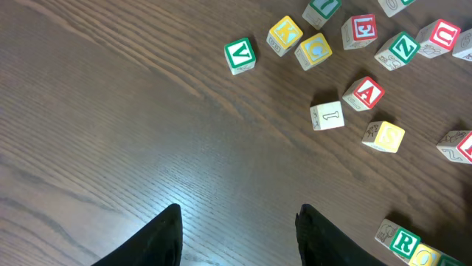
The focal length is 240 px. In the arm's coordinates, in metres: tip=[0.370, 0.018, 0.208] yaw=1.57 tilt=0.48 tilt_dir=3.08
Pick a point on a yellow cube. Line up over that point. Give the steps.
Yellow cube: at (426, 256)
Where the gripper would land: (231, 163)
Gap right in the picture: about 0.234 m
Gap up in the picture: about -0.105 m
Picture right, in the arm's axes = (cos(yaw), sin(yaw)) = (cos(1.57), sin(1.57)) = (0.001, 1.000)
Picture up, in the arm's axes = (-sin(yaw), cos(yaw)) = (-1.000, 0.001)
Move = gap right * picture right + gap up * picture up = 0.234 * (0.001, 1.000) + (-0.105) * (-1.000, 0.001) = (0.105, 0.234) m
Target = tip + move = (0.370, 0.018) + (0.105, 0.234) = (0.475, 0.252) m
Distance to move = sqrt(0.105^2 + 0.234^2) = 0.256 m
Lined up to begin with (within 0.02 m)? 0.256 >= 0.02, so no
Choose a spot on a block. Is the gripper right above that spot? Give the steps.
Block: at (285, 33)
Where the gripper would land: (231, 163)
Gap right in the picture: about 0.063 m
Gap up in the picture: about 0.158 m
Picture right, in the arm's axes = (cos(yaw), sin(yaw)) = (cos(1.57), sin(1.57)) = (0.001, 1.000)
Picture up, in the arm's axes = (-sin(yaw), cos(yaw)) = (-1.000, 0.001)
Move = gap right * picture right + gap up * picture up = 0.063 * (0.001, 1.000) + 0.158 * (-1.000, 0.001) = (-0.158, 0.063) m
Target = tip + move = (0.370, 0.018) + (-0.158, 0.063) = (0.212, 0.081) m
Distance to move = sqrt((-0.158)^2 + 0.063^2) = 0.170 m
Lined up (within 0.02 m)? 0.170 >= 0.02, so no
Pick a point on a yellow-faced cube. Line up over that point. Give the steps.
Yellow-faced cube: at (384, 135)
Where the gripper would land: (231, 163)
Gap right in the picture: about 0.182 m
Gap up in the picture: about 0.038 m
Picture right, in the arm's axes = (cos(yaw), sin(yaw)) = (cos(1.57), sin(1.57)) = (0.001, 1.000)
Picture up, in the arm's axes = (-sin(yaw), cos(yaw)) = (-1.000, 0.001)
Move = gap right * picture right + gap up * picture up = 0.182 * (0.001, 1.000) + 0.038 * (-1.000, 0.001) = (-0.038, 0.182) m
Target = tip + move = (0.370, 0.018) + (-0.038, 0.182) = (0.332, 0.200) m
Distance to move = sqrt((-0.038)^2 + 0.182^2) = 0.186 m
Lined up to begin with (within 0.02 m)? 0.186 >= 0.02, so no
